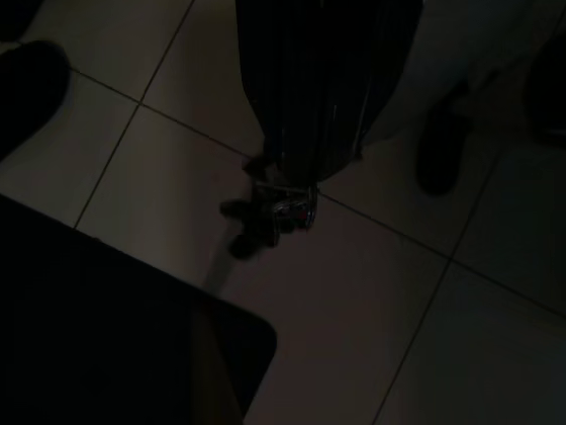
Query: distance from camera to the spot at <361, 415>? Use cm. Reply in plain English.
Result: Approximately 67.6 centimeters.
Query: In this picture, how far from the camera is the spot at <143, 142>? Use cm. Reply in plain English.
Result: It's 63.5 centimeters away.
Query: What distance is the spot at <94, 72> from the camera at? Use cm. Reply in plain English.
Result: The spot at <94, 72> sits about 63.2 centimeters away.
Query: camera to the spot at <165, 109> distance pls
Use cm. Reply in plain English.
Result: About 63.5 centimeters from the camera.
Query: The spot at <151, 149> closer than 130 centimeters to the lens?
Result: yes
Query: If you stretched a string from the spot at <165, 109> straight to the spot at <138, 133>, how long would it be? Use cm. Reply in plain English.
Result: 5.6 centimeters
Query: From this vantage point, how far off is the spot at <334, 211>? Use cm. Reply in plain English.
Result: Approximately 67.0 centimeters.
